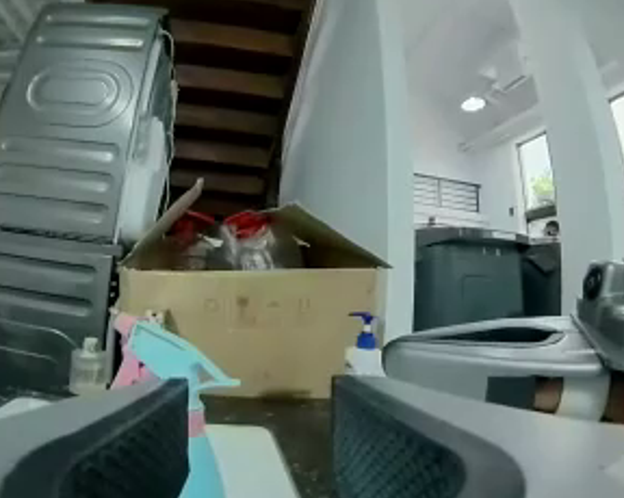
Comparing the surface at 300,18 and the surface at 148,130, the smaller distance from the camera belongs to the surface at 148,130.
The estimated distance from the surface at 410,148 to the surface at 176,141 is 1.69 m.
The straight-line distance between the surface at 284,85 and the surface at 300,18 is 0.41 m.
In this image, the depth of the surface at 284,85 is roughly 1.86 m.
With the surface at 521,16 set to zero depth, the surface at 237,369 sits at -0.72 m.
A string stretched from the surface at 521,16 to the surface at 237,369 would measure 2.01 m.
